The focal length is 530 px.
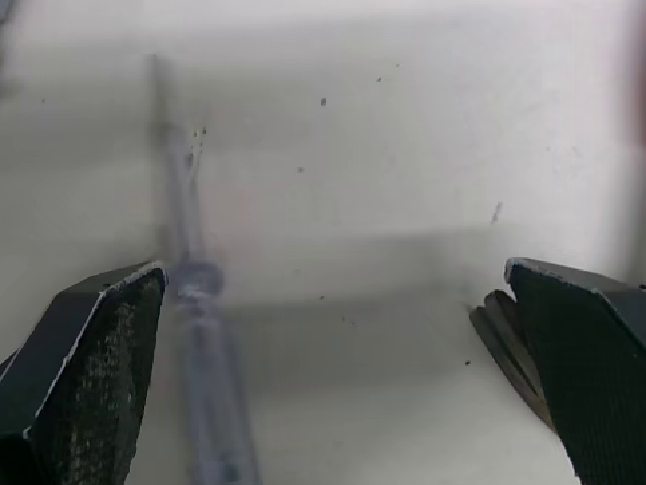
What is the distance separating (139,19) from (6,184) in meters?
0.063

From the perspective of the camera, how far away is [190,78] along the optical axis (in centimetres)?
14.3

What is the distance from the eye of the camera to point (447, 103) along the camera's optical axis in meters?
0.143

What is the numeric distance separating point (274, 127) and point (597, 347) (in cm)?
9.2

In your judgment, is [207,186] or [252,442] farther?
[207,186]

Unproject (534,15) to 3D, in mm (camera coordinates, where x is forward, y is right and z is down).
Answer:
(155, 61, -66)

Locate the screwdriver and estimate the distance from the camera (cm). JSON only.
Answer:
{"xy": [194, 327], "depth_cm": 11.5}

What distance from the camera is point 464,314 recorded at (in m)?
0.119

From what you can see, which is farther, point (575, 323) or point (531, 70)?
point (531, 70)

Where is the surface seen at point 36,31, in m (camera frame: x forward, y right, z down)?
(0.149, -0.085, -0.063)

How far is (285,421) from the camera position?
10.8 centimetres

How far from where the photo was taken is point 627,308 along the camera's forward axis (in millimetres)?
73

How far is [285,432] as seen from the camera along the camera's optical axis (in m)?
0.107

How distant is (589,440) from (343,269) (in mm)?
61

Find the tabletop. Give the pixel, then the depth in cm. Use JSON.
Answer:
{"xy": [393, 125], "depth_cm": 13.9}

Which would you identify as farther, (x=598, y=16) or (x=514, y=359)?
(x=598, y=16)

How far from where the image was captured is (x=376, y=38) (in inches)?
5.95

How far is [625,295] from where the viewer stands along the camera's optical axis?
0.076 meters
